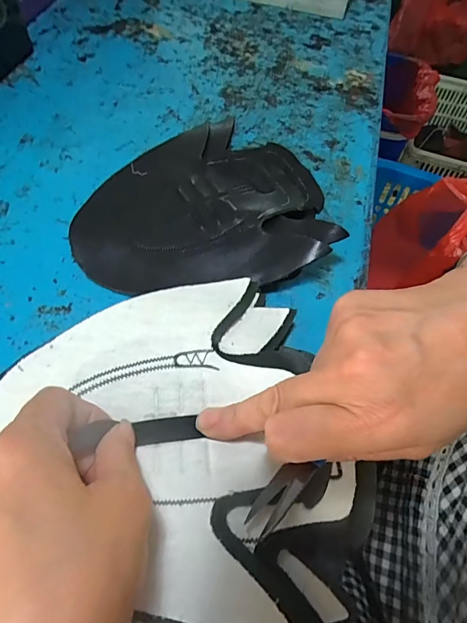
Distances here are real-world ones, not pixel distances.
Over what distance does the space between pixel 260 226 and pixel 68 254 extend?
0.144 metres

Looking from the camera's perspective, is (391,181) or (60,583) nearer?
(60,583)

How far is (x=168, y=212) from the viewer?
12.27 inches

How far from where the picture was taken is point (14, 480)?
13.6 cm

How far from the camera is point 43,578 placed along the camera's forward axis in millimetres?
116

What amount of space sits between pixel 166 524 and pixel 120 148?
311 mm

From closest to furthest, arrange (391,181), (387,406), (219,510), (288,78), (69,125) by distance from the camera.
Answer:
(387,406) → (219,510) → (69,125) → (288,78) → (391,181)

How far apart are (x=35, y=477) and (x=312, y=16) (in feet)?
1.924

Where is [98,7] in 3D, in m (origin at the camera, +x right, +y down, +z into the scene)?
(-0.165, -0.372, 0.489)

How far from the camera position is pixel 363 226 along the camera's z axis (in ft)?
1.077

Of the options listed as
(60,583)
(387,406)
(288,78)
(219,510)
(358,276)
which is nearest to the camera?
(60,583)

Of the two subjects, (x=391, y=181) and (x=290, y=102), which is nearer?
(x=290, y=102)

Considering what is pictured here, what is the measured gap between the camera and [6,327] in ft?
0.884

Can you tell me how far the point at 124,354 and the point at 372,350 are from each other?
5.36 inches

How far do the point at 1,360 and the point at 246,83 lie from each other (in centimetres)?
35.6

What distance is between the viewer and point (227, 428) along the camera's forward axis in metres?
0.204

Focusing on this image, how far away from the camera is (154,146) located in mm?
359

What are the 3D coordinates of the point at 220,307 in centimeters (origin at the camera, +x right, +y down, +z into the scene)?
(-0.8, -0.2, 25.0)

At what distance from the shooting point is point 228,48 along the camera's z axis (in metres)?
0.455

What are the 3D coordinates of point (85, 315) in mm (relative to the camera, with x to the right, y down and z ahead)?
(-101, 3, 276)

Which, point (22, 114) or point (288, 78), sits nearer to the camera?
point (22, 114)

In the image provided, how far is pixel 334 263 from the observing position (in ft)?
1.012

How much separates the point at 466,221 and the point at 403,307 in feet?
0.821
